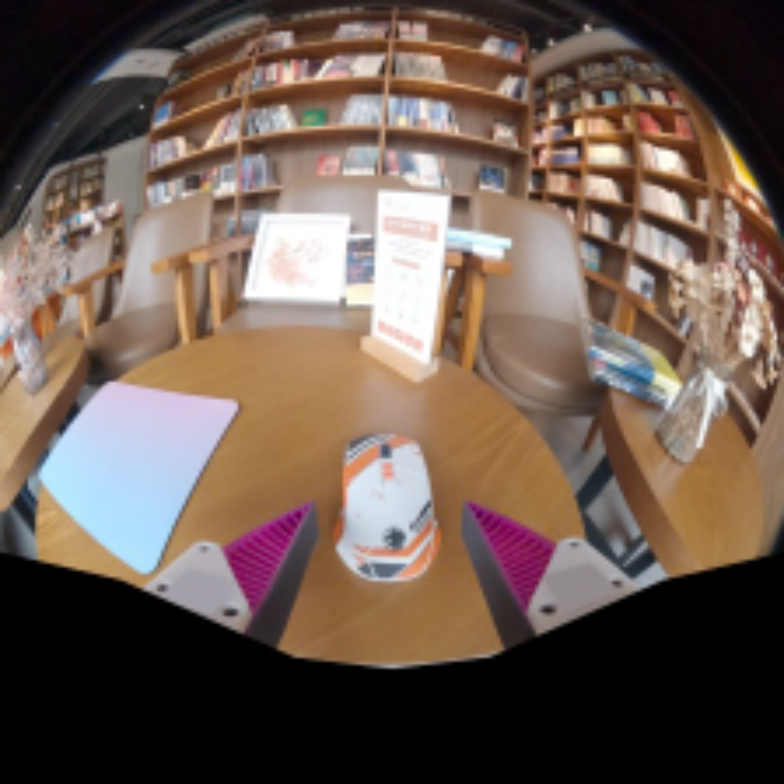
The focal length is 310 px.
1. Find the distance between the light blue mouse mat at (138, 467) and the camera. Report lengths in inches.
8.1
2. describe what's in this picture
a gripper with pink ribbed fingers reaches toward a patterned mouse on a round wooden table, with a pastel mat, a standing sign, chairs and full bookshelves around it.
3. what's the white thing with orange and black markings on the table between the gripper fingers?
a computer mouse
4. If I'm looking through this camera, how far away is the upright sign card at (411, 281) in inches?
12.9
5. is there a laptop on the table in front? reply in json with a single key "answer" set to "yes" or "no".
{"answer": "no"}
